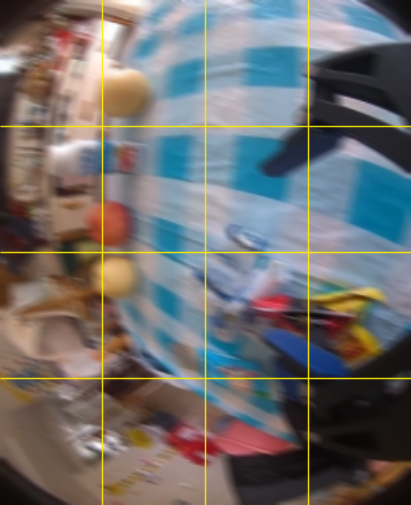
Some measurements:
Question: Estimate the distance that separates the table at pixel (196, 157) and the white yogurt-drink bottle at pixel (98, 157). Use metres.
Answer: 0.126 meters

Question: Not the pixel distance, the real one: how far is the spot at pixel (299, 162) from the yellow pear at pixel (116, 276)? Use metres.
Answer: 0.300 meters

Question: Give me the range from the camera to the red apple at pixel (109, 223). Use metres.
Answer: 0.265 meters

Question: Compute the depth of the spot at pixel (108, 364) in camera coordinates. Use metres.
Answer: 1.101 meters

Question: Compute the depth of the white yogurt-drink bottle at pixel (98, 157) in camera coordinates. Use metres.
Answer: 0.195 meters

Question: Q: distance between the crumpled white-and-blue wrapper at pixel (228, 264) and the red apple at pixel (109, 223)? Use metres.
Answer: 0.195 meters

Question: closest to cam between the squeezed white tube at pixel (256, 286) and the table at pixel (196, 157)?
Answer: the squeezed white tube

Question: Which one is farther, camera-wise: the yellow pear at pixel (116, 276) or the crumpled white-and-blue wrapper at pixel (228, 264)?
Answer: the yellow pear

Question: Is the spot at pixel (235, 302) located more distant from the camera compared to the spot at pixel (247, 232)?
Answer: no

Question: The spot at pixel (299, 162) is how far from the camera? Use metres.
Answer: 0.088 meters

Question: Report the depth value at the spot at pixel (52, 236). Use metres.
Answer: 0.980 meters

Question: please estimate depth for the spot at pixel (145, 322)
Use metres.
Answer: 0.386 meters

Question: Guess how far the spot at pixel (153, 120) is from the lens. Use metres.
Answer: 0.215 meters

